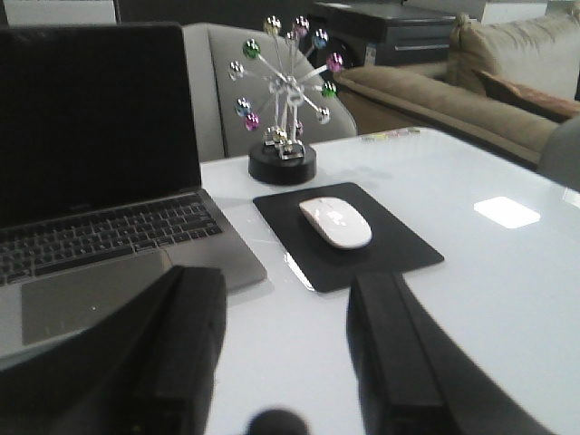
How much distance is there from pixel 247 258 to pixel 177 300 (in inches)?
14.97

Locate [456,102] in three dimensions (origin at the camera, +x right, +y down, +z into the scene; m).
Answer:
(0.496, -0.283, 1.339)

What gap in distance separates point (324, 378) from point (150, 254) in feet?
0.75

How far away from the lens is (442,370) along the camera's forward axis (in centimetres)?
7.8

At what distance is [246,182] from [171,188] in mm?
115

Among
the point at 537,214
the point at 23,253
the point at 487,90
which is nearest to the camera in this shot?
the point at 23,253

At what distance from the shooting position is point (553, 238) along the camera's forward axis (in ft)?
1.84

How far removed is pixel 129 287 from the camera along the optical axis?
0.43 meters

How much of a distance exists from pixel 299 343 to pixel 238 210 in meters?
0.24

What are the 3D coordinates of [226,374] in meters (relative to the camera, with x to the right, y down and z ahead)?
(-0.052, 0.141, 0.356)

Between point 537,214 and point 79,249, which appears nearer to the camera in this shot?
point 79,249

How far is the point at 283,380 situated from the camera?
354 mm

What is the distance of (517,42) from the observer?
1.64m

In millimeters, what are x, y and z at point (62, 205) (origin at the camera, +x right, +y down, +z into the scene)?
(-273, 10, 536)

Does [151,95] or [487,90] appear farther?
[487,90]

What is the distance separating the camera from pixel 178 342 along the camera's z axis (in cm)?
8.7

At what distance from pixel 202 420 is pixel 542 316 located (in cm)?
43.9

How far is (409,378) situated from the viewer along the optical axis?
7.7cm

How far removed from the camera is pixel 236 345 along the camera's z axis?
0.38 m

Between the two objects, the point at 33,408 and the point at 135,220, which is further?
the point at 135,220

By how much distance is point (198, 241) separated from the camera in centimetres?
50.1

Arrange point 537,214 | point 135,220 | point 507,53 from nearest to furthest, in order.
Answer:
point 135,220 < point 537,214 < point 507,53

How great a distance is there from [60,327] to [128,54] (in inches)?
12.18
